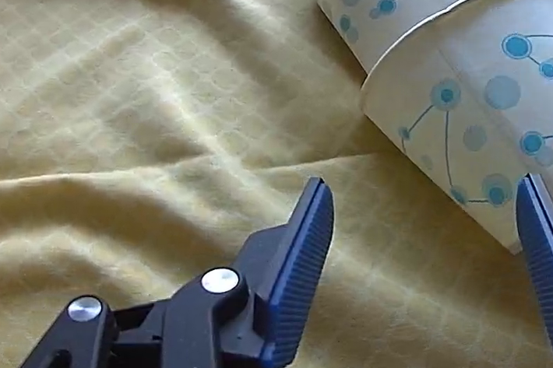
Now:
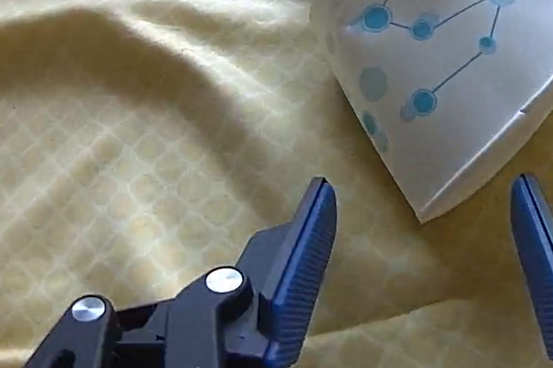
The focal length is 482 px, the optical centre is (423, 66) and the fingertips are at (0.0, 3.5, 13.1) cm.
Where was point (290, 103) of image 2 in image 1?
[279, 16]
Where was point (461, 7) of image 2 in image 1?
out of view
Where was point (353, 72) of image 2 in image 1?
out of view
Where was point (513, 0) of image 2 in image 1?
out of view
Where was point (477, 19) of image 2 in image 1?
out of view
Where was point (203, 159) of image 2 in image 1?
[213, 46]
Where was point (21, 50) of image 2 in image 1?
out of view
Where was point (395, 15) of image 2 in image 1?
out of view
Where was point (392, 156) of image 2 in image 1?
[360, 41]
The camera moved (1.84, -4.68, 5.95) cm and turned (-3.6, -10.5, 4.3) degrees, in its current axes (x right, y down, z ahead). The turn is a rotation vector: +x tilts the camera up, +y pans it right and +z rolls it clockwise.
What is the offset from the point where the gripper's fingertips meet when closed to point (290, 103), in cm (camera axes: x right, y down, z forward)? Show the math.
Same point in image 1: (279, 16)
Lens distortion: small
Without the rotation = (279, 16) rotated by (3.6, 10.5, -4.3) degrees = (366, -5)
Disparity in y = -5 - 103 = -108 px
Pixels from centre = -5 - 66 = -71 px
Depth = (focal length × move down - pixels from centre × move ahead) / disparity = (482 × (-4.68) - (-71) × 5.95) / (-108) = (-2255.76 - (-422.45)) / (-108) = -1833.31 / (-108) = 17.0 cm
Right of the camera = (x - centre x) × depth / focal length = (290 - 423) × 17.0 / 482 = -4.7 cm
Down from the camera = (y - centre y) × depth / focal length = (103 - 66) × 17.0 / 482 = 1.3 cm
From the fingertips = (right, down, depth) - fingertips = (-4.7, 1.3, 17.0) - (0.0, 3.5, 13.1) = (-4.7, -2.2, 3.9) cm
Between the fingers? no
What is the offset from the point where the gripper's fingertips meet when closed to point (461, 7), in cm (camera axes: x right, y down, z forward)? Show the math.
Same point in image 1: out of view, so can't triangulate
Estimated depth ≈ 14.3 cm
Right of the camera = (x - centre x) × depth / focal length = (461 - 423) × 14.3 / 482 = 1.1 cm
Down from the camera = (y - centre y) × depth / focal length = (7 - 66) × 14.3 / 482 = -1.8 cm
From the fingertips = (right, down, depth) - fingertips = (1.1, -1.8, 14.3) - (0.0, 3.5, 13.1) = (1.1, -5.3, 1.2) cm
Between the fingers? no
